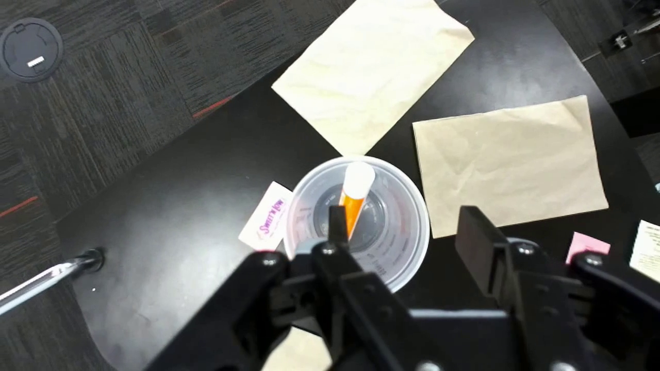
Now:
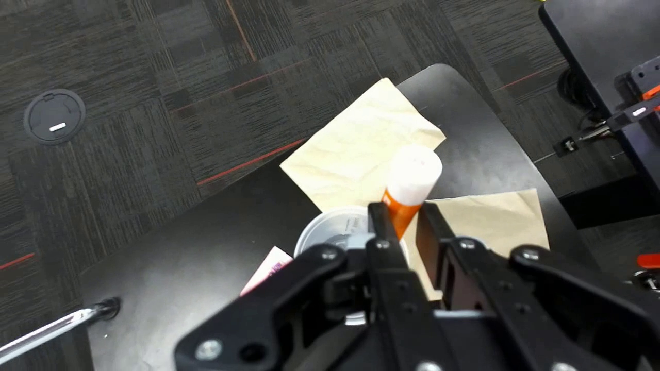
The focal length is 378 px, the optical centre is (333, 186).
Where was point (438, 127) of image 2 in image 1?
[464, 24]
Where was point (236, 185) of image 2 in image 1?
[221, 112]
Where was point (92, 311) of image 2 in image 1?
[71, 265]
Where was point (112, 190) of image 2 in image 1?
[105, 127]
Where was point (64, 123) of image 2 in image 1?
[42, 57]
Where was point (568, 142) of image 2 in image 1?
[619, 37]
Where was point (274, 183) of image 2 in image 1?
[267, 107]
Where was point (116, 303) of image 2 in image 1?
[99, 254]
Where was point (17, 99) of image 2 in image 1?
out of view
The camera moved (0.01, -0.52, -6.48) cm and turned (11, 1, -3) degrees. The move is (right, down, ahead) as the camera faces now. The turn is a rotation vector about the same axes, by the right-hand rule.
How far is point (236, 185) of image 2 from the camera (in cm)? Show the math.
Same point in image 1: (221, 112)
Lens distortion: small
Without the rotation = (221, 112) rotated by (-11, -1, 3) degrees = (218, 179)
Shift in x = 218 - 236 = -18 px
Pixels from centre = 218 - 333 = -115 px
Depth = (focal length * move right - pixels from centre * move ahead) / shift = (378 * 0.01 - (-115) * (-6.48)) / (-18) = (3.78 - 745.2) / (-18) = -741.42 / (-18) = 41.2 cm
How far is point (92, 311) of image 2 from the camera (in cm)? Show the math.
Same point in image 1: (71, 265)
Lens distortion: small
Without the rotation = (71, 265) rotated by (-11, -1, 3) degrees = (39, 331)
Shift in x = 39 - 92 = -53 px
Pixels from centre = 39 - 333 = -294 px
Depth = (focal length * move right - pixels from centre * move ahead) / shift = (378 * 0.01 - (-294) * (-6.48)) / (-53) = (3.78 - 1905.12) / (-53) = -1901.34 / (-53) = 35.9 cm
